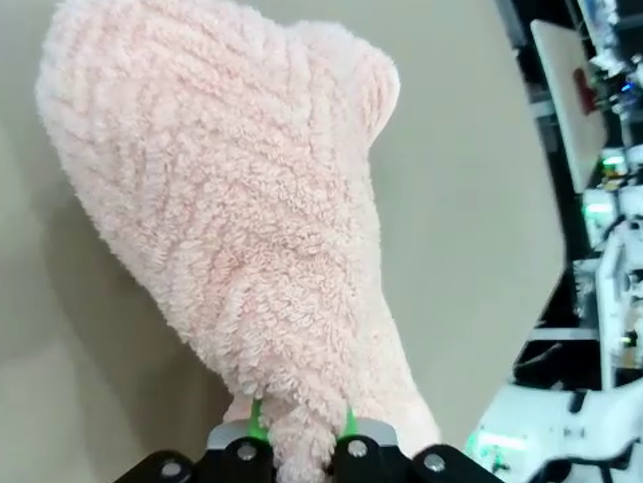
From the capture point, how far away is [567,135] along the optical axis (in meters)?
1.436

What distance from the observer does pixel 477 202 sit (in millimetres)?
515

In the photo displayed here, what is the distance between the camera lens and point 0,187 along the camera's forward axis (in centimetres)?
17.1

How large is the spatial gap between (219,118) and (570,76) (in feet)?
6.283

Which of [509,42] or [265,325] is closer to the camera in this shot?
[265,325]

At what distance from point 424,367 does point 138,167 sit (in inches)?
13.35

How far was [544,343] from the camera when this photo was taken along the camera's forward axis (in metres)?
2.113

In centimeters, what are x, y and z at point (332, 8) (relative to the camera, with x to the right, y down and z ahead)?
(1.0, -18.6, 35.9)

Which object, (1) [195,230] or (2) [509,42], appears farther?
(2) [509,42]

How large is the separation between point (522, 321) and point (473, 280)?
6.28 inches

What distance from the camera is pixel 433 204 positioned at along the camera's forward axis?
1.429 ft

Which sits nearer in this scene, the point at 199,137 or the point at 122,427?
the point at 199,137

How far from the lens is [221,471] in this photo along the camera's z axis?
0.095 meters

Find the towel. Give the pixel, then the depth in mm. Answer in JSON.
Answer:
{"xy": [227, 201], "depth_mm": 112}

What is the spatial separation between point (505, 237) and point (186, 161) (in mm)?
532

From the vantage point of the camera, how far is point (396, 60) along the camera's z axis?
422mm

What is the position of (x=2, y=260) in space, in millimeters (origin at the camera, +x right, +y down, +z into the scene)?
(-131, 6, 169)

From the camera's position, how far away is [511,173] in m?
0.617
